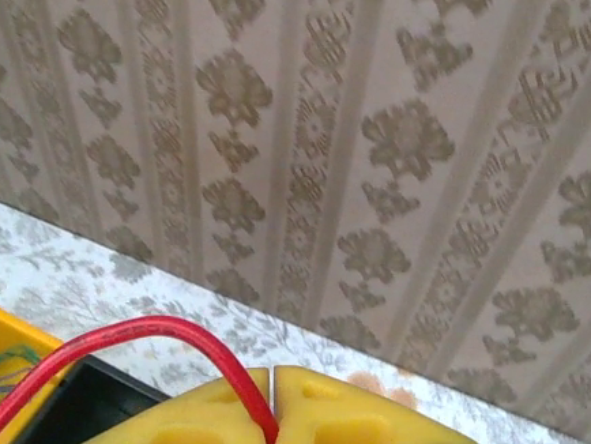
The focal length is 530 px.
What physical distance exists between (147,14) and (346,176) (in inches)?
8.01

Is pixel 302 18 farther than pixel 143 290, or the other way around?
pixel 143 290

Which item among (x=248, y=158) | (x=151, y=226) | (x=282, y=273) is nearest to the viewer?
(x=248, y=158)

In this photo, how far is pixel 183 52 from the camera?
1.353 ft

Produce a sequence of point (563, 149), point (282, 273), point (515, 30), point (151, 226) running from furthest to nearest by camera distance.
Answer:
point (151, 226)
point (282, 273)
point (563, 149)
point (515, 30)

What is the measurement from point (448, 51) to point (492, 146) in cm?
7.6

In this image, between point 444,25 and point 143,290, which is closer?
point 444,25

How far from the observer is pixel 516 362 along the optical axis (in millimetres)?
517

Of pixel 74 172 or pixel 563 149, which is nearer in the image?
pixel 563 149

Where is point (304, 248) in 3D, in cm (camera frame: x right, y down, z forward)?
(0.8, 2.5, 52.2)

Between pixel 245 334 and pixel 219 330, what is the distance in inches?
1.17

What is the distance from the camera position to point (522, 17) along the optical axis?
303 mm

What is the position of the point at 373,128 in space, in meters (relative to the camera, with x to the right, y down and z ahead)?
(0.058, -0.069, 0.395)

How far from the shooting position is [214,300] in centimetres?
63.1

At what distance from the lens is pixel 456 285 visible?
1.562 ft

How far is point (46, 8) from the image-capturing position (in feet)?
1.426

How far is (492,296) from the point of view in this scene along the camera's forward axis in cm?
46.8

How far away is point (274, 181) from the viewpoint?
47.5 centimetres

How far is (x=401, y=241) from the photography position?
0.466m

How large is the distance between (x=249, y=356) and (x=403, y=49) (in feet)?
1.232

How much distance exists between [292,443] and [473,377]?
0.537m

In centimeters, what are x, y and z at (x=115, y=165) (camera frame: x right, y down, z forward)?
(-19.1, -6.0, 54.9)

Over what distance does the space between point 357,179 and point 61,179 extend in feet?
1.203
